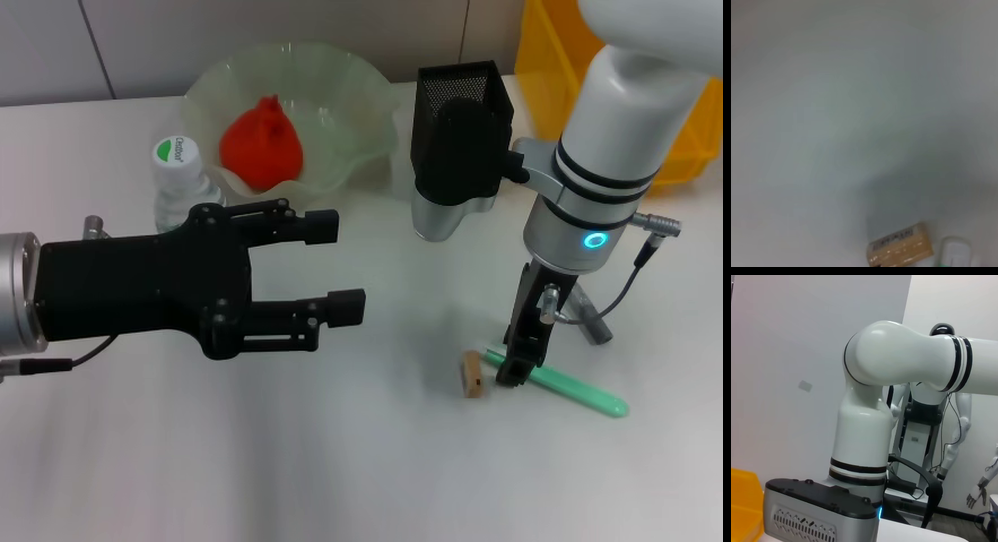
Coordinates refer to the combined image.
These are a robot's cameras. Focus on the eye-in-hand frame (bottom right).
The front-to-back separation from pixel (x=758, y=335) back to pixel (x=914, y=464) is 0.75 meters.
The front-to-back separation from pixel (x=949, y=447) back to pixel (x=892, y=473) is 0.35 meters.
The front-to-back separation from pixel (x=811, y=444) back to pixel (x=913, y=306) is 1.73 meters.
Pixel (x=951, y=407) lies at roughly 2.68 meters from the camera.
